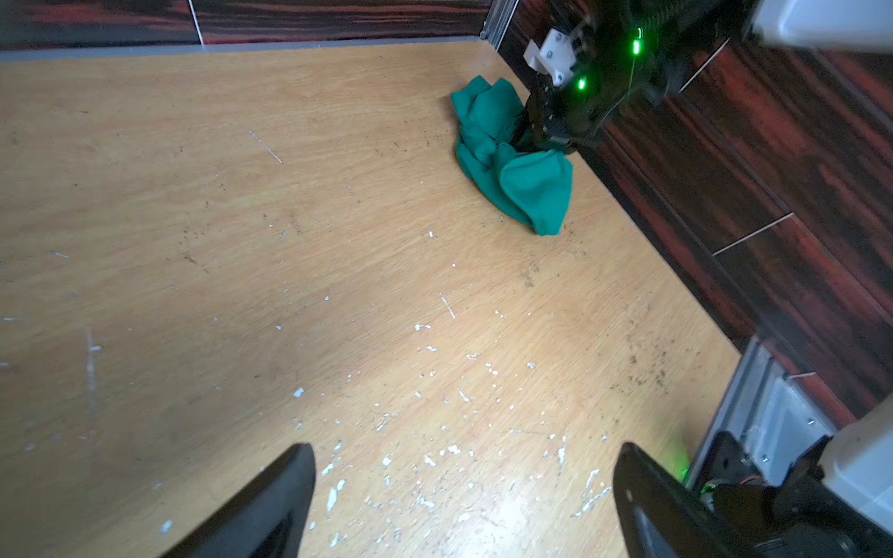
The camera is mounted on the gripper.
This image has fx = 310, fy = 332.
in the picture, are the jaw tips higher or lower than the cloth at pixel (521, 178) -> lower
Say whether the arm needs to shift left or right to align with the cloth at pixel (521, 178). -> right
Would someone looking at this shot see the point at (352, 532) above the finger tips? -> no
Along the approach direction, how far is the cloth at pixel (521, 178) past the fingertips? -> 366 mm
